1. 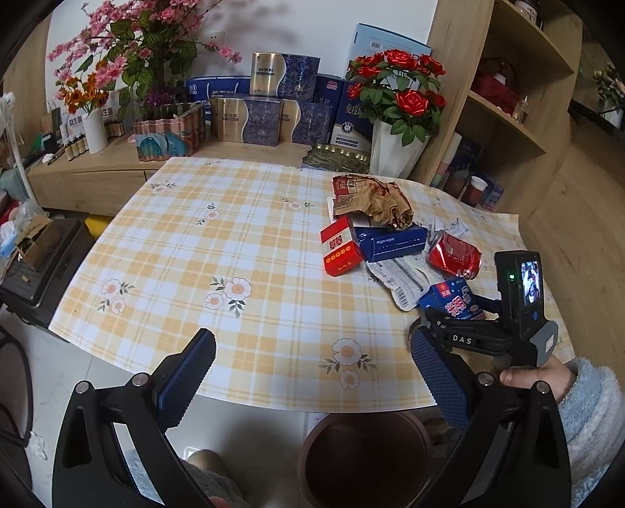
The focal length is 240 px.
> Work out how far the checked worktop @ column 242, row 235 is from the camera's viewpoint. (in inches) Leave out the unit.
15.7
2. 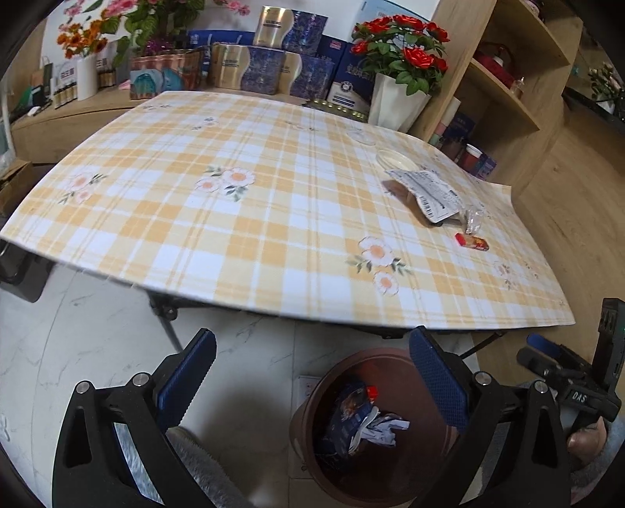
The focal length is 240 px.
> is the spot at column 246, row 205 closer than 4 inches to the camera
nope
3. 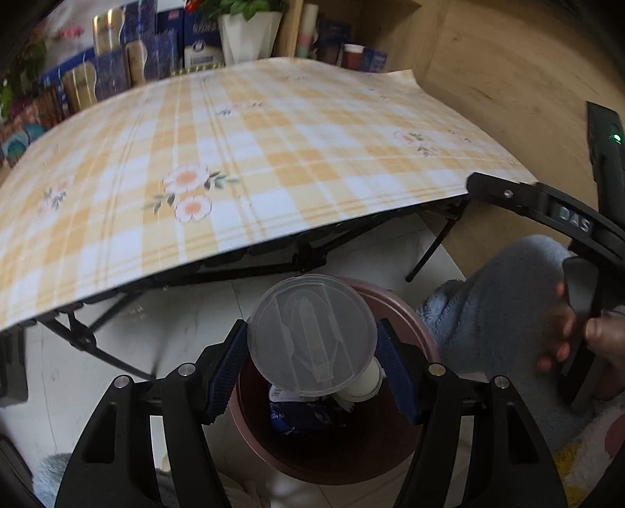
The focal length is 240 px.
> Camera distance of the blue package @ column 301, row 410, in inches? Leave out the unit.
11.2
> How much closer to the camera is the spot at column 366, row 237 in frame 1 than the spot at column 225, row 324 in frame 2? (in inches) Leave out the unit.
9.9
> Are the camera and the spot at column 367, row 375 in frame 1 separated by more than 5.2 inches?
yep
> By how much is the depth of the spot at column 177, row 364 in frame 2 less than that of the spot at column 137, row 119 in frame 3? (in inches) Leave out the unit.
6.1
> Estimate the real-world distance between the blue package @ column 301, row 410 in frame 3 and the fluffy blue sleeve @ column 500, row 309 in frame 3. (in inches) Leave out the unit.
11.9
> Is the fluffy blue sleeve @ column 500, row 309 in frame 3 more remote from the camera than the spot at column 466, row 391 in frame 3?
yep
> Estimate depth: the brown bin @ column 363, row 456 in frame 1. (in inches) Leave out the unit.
18.6
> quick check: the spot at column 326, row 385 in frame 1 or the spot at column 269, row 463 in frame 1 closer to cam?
spot at column 326, row 385 in frame 1
